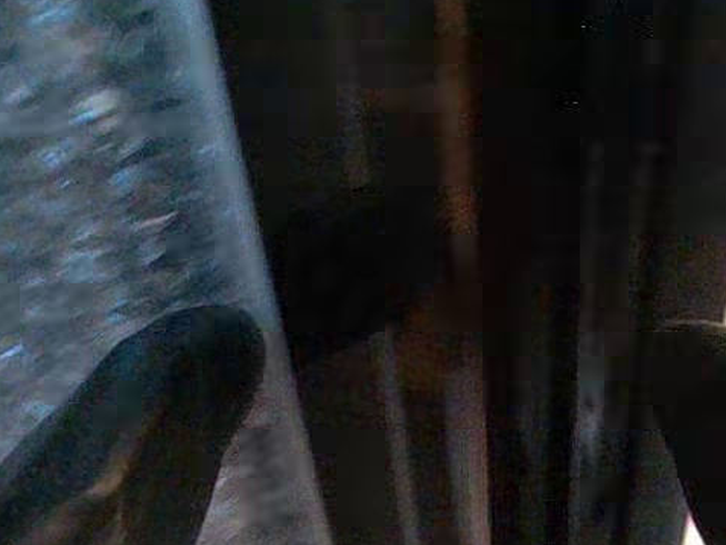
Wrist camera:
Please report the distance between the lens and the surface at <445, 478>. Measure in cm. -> 12.7 centimetres
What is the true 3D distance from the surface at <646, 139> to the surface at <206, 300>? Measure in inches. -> 3.0 inches
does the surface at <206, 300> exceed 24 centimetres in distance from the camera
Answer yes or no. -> No
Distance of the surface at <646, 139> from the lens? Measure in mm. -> 95 millimetres
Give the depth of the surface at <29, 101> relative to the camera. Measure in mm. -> 86 millimetres
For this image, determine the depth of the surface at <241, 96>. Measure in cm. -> 8.8 centimetres
